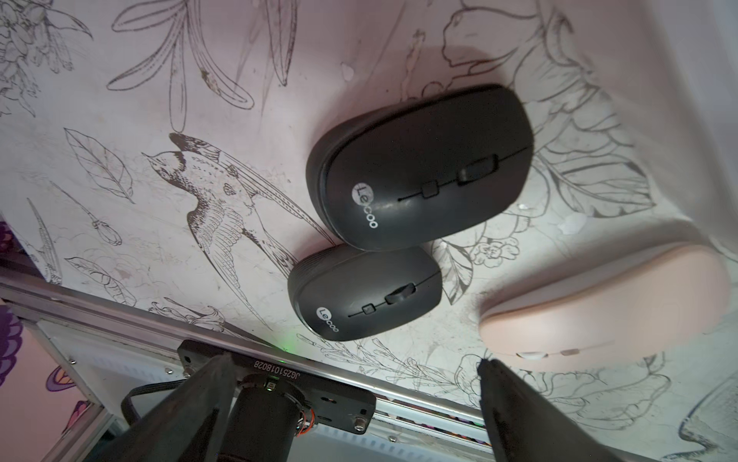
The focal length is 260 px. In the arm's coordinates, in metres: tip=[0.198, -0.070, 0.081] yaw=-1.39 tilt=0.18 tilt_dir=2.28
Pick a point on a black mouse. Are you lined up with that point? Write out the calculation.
Black mouse: at (357, 292)
Where the gripper would land: (373, 270)
Gap right in the image ~ -0.008 m
Gap up in the image ~ -0.013 m
Image right, in the arm's axes = (cos(yaw), sin(yaw)) = (cos(-1.39), sin(-1.39)) = (0.180, -0.984)
Image up, in the arm's axes = (-sin(yaw), cos(yaw)) = (0.984, 0.180)
Move = gap right * image right + gap up * image up = -0.008 * (0.180, -0.984) + (-0.013) * (0.984, 0.180) = (-0.014, 0.006) m
Goal = tip + move = (0.198, -0.070) + (-0.014, 0.006) = (0.184, -0.064) m
Length of the move = sqrt((-0.014)**2 + 0.006**2) = 0.015 m
Lined up (within 0.02 m)? 0.015 < 0.02, so yes
